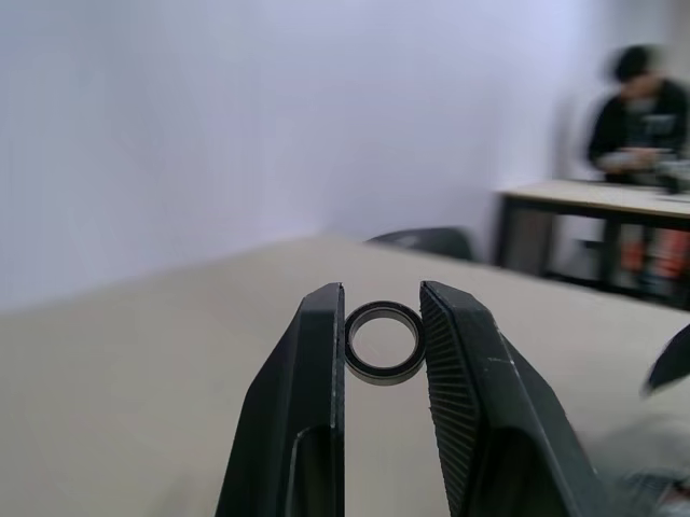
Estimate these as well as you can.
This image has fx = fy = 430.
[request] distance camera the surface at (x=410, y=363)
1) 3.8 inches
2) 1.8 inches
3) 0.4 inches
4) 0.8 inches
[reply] 1)
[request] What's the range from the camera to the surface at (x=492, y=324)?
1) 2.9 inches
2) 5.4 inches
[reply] 1)
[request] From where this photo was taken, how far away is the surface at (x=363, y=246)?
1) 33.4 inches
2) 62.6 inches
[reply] 1)
